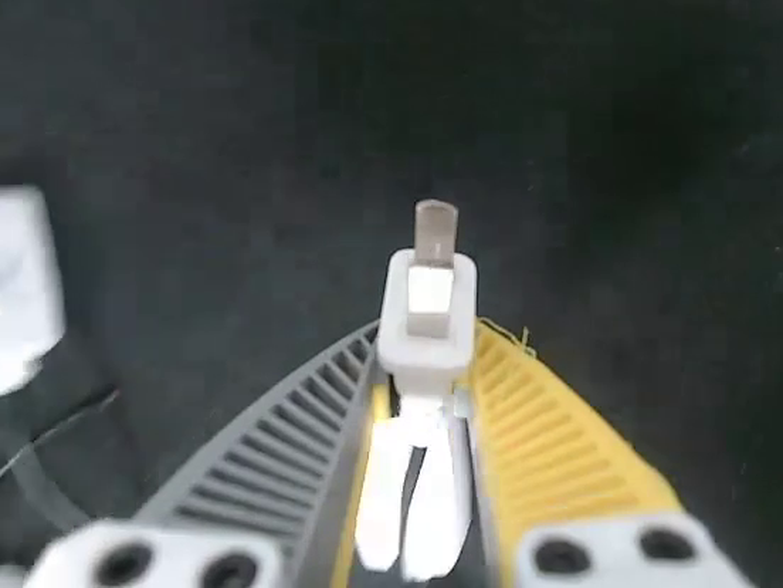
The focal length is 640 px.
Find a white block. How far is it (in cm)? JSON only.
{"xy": [26, 283], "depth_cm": 21.0}
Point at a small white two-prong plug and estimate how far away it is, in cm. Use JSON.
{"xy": [426, 310], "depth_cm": 10.9}
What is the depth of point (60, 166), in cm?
20.0
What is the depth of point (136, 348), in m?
0.207
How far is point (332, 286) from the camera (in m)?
0.187
